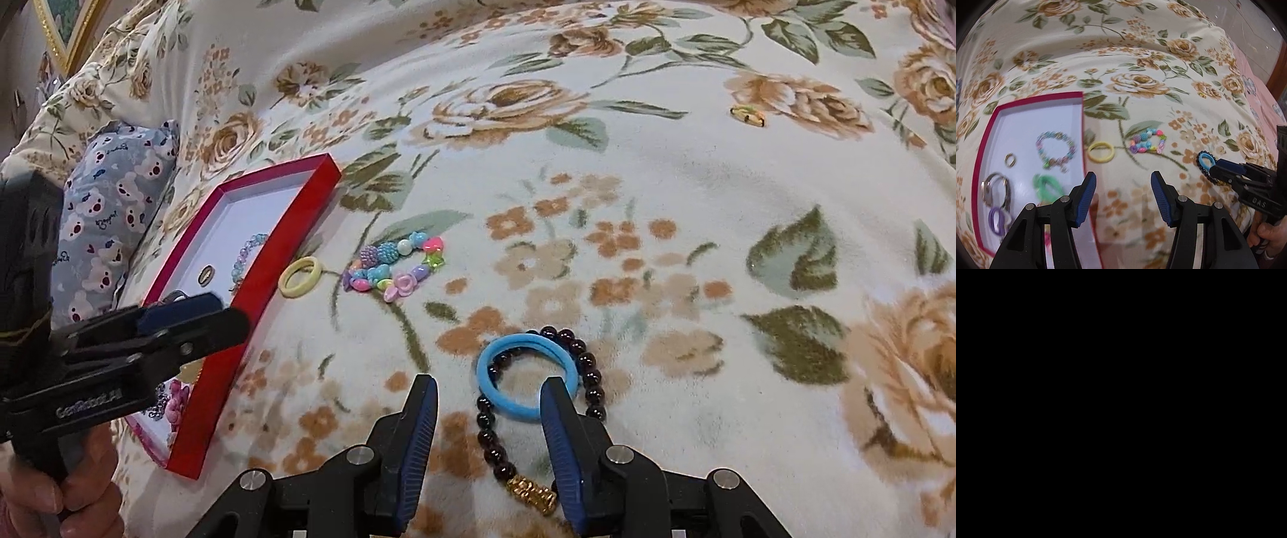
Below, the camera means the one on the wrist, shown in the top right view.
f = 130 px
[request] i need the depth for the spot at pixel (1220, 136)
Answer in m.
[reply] 0.240 meters
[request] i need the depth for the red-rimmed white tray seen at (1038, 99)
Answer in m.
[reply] 0.202 meters
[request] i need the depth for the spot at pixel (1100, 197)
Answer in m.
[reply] 0.150 meters
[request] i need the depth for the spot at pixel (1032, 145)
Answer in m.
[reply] 0.171 meters
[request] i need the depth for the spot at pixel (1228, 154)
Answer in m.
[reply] 0.209 meters
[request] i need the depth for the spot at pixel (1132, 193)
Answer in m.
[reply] 0.156 meters
